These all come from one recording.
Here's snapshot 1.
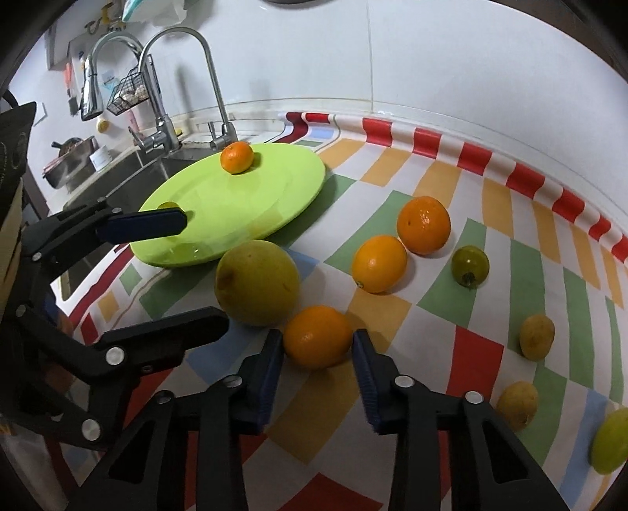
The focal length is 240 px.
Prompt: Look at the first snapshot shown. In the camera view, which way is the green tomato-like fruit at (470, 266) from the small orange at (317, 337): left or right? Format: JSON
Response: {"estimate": "right"}

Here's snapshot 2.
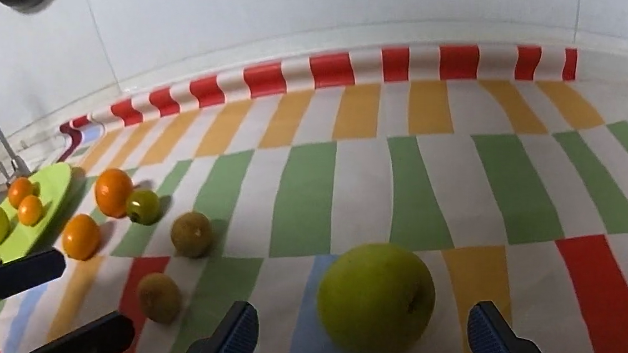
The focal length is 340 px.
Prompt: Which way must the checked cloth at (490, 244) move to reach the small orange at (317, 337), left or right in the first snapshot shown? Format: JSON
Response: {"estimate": "left"}

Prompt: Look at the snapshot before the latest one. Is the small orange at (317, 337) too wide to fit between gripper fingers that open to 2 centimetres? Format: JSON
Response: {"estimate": true}

